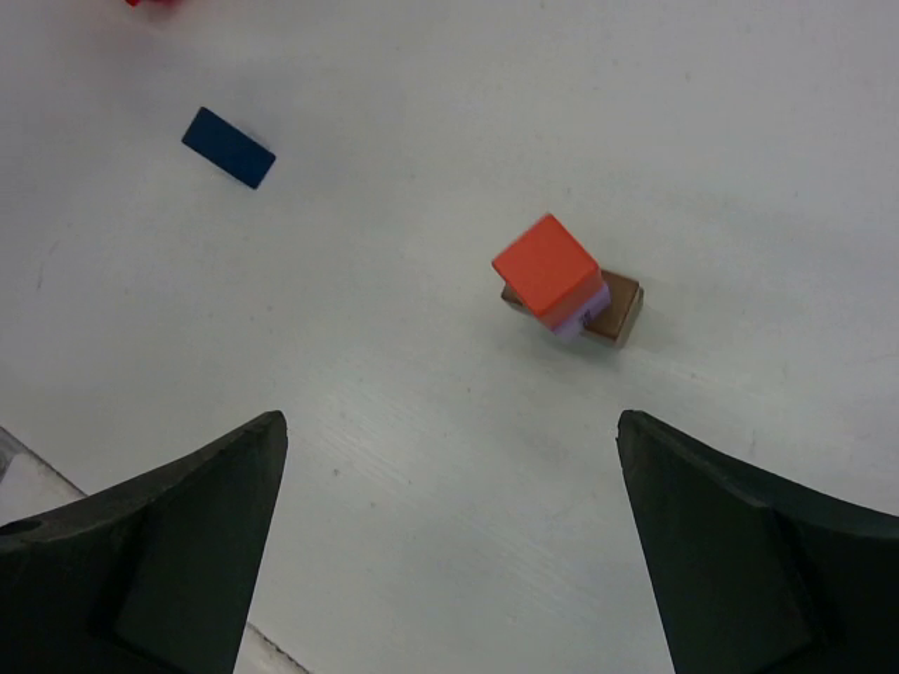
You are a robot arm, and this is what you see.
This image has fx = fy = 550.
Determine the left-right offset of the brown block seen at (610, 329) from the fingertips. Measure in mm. Right: 68 mm.
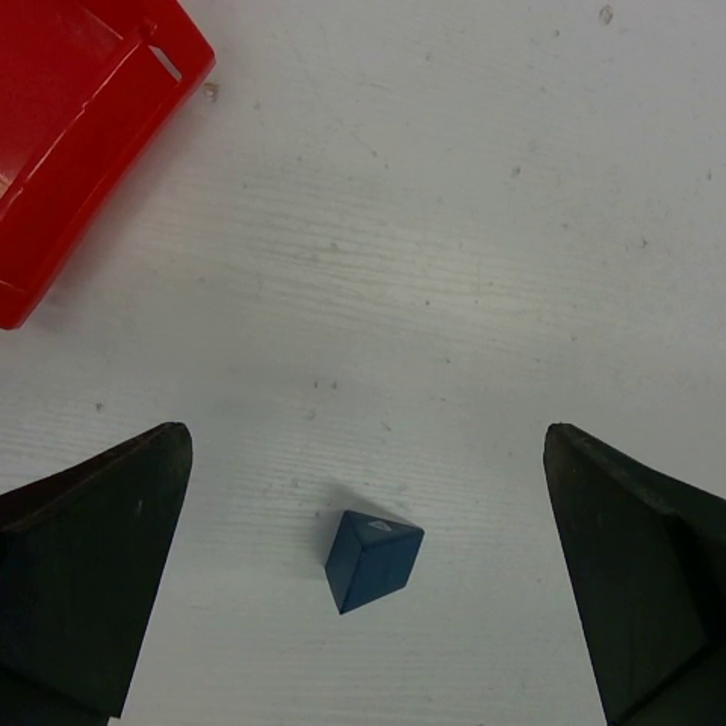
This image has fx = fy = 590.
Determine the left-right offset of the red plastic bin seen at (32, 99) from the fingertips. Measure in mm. Left: 122 mm.
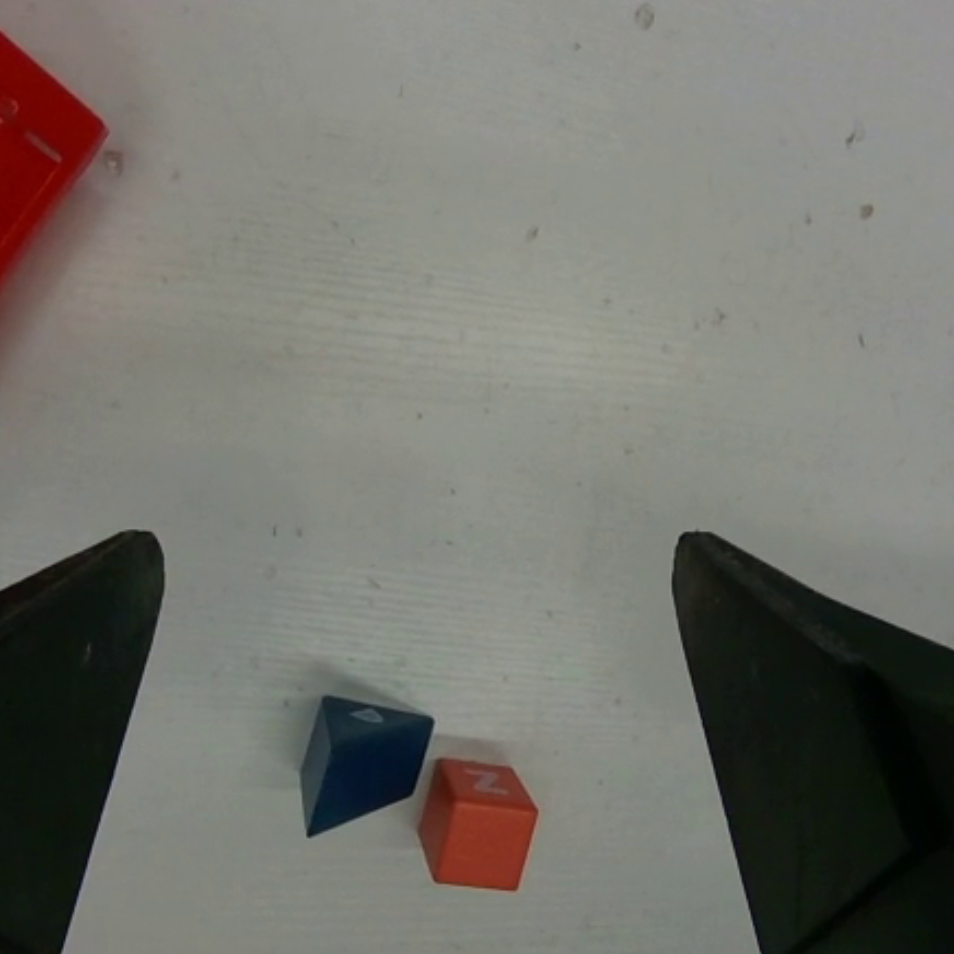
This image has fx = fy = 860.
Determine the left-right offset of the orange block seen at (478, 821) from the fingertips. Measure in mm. Right: 15 mm.
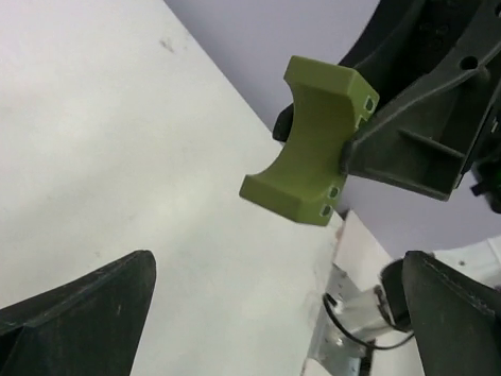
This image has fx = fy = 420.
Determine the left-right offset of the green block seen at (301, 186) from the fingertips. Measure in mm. Right: 10 mm.
